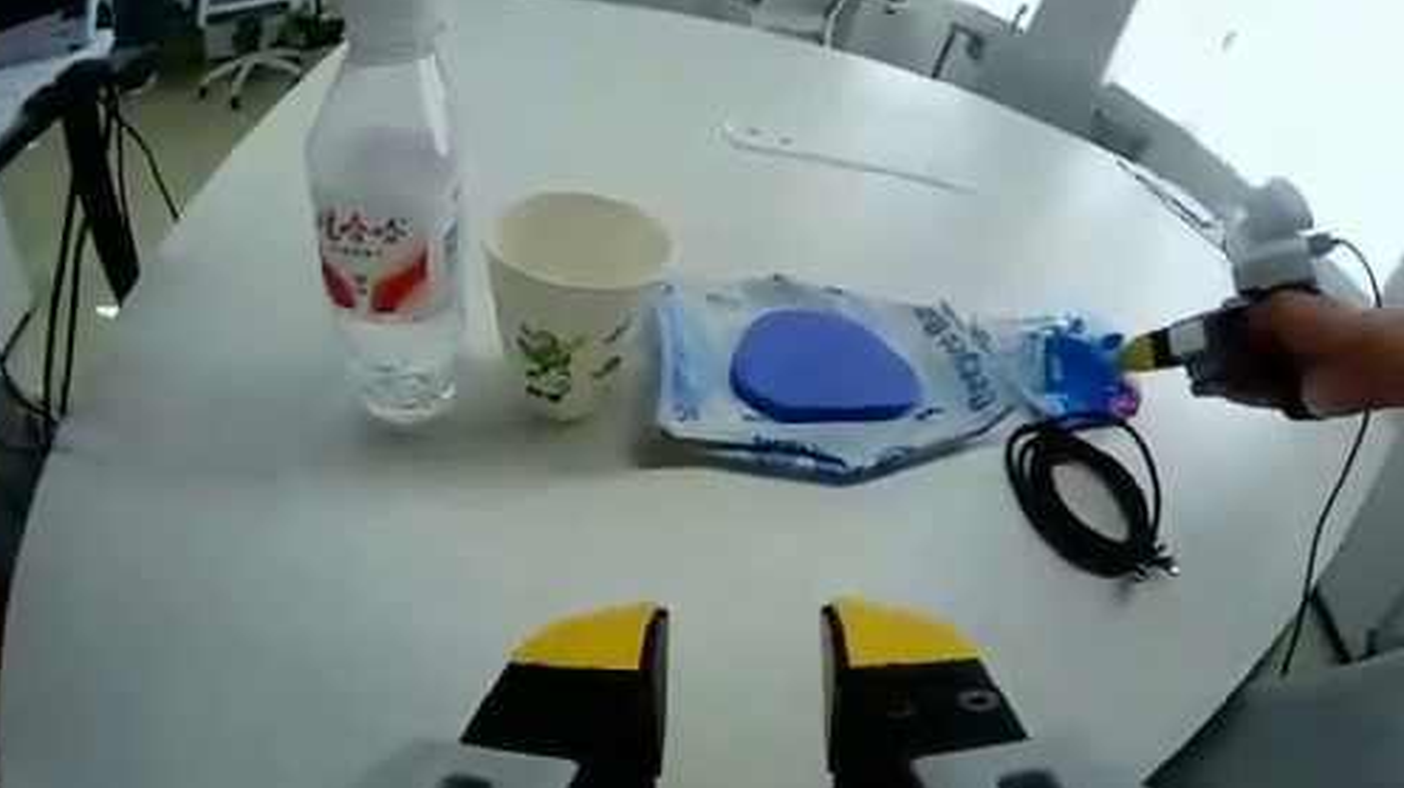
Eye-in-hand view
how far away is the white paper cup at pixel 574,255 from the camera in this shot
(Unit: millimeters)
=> It's about 247 mm away.
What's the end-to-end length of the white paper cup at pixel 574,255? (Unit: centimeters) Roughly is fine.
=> Looks like 9 cm.
